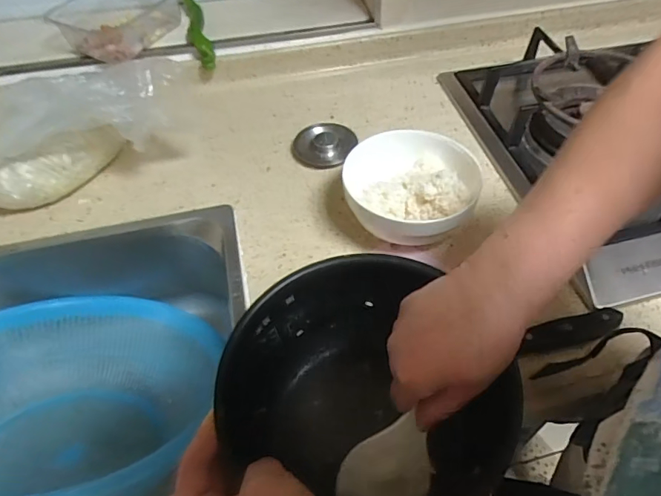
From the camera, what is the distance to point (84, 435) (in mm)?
537

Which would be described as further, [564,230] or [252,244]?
[252,244]

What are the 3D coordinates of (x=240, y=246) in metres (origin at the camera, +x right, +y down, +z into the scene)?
(-0.101, -0.002, 0.540)

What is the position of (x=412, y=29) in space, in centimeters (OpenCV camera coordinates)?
(12.9, -34.1, 72.6)

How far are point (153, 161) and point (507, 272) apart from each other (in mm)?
497

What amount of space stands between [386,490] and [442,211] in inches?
11.01

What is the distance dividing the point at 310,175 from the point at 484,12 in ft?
1.326

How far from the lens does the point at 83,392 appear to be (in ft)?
1.915

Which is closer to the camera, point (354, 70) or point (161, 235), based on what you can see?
point (161, 235)

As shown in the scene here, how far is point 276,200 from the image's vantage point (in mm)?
583

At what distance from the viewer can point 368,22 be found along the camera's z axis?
2.341ft

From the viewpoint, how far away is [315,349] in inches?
17.10

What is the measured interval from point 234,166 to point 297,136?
9.4 cm

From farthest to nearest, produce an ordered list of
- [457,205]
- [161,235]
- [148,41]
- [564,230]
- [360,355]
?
[148,41], [161,235], [457,205], [360,355], [564,230]

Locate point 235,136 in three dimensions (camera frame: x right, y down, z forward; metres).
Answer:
(-0.129, -0.153, 0.654)

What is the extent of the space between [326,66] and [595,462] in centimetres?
64.7

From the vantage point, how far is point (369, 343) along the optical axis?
1.438ft

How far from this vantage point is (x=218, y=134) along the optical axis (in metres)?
0.654

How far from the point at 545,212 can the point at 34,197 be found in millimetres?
542

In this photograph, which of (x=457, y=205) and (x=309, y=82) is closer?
(x=457, y=205)

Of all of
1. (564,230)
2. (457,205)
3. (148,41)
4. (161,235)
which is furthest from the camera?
(148,41)

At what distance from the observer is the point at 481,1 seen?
0.713 metres

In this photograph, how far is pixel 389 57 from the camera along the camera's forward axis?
74.4 centimetres
